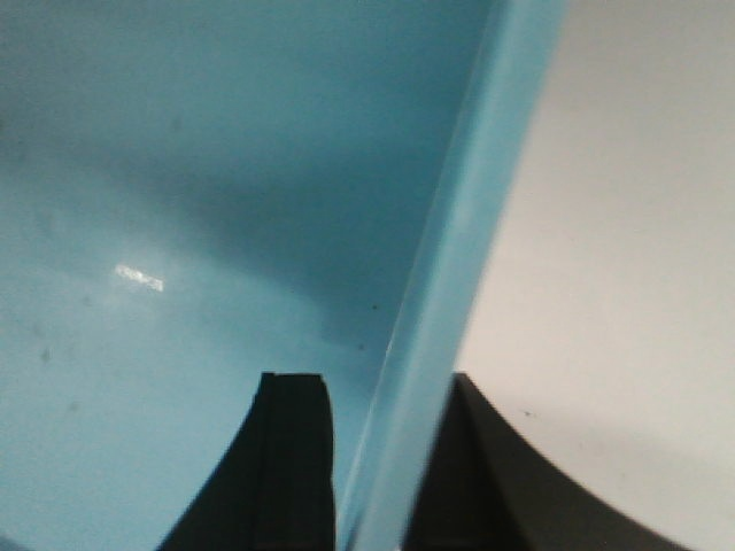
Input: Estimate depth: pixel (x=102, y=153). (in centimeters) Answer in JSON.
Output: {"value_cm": 17}
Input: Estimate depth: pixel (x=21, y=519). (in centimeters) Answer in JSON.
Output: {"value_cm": 18}
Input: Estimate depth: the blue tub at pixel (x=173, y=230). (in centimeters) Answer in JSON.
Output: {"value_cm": 17}
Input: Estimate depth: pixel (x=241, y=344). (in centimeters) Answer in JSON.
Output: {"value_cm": 17}
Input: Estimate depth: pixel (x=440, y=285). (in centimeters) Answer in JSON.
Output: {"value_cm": 17}
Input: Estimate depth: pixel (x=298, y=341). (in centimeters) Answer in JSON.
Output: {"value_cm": 17}
